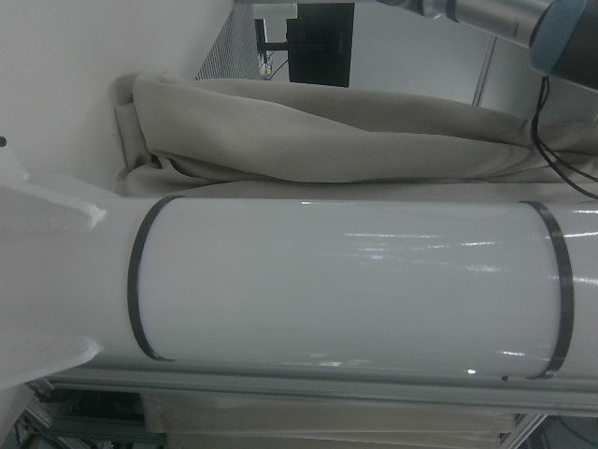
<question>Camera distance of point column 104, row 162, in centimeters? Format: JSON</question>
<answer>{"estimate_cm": 60.4}</answer>
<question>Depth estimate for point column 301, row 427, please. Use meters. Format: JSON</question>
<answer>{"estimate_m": 1.311}</answer>
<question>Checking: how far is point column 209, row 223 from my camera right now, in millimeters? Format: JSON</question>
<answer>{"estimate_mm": 290}</answer>
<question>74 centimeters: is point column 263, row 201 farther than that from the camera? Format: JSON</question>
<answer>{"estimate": false}</answer>
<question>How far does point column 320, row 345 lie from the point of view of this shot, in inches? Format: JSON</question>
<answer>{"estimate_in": 10.8}</answer>
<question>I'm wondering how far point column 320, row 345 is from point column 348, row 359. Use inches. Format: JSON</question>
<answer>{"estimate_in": 0.9}</answer>
